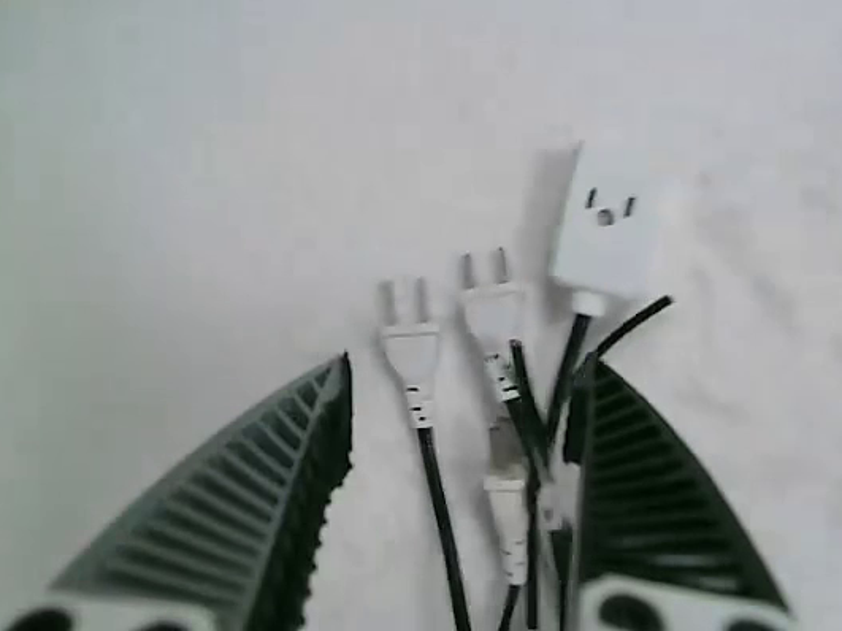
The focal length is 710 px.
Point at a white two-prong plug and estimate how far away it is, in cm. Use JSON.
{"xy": [411, 336], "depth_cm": 26.3}
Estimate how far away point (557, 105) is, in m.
0.256
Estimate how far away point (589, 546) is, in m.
0.086
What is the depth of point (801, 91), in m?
0.232
